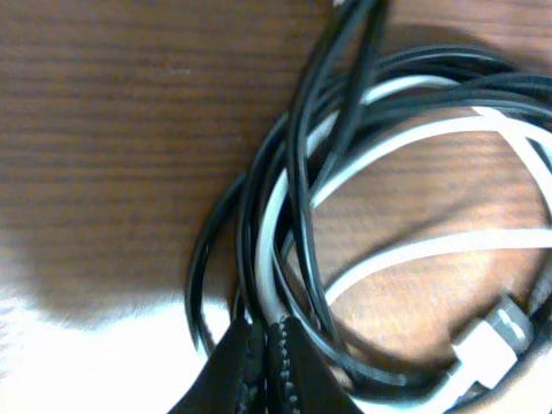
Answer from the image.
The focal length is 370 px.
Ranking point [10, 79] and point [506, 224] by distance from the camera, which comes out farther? Point [506, 224]
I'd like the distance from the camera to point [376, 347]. 0.13m
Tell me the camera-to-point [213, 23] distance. 0.09m
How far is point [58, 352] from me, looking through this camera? 0.10m
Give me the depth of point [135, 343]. 0.11m
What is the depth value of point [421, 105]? 0.10m
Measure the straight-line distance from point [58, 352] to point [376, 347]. 0.10m
